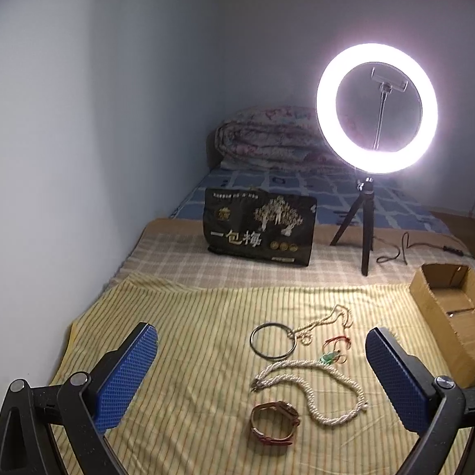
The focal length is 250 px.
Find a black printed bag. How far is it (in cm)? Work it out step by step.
Location: (258, 232)
Edge pixels: (202, 217), (314, 232)
Span in the image = sqrt((314 - 202)^2 + (232 - 217)^2) = 113 px
Physical span: about 23.7 cm
Distance from the camera = focal length * physical span / span in the image = 250 * 23.7 / 113 = 52.4 cm
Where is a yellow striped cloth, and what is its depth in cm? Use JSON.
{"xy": [197, 324], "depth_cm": 38.8}
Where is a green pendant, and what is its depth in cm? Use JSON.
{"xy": [327, 358], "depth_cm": 33.8}
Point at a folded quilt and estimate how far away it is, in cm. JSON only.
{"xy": [271, 138], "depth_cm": 111.4}
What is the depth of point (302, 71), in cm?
125.5
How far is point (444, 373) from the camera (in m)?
0.287
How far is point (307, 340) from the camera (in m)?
0.371
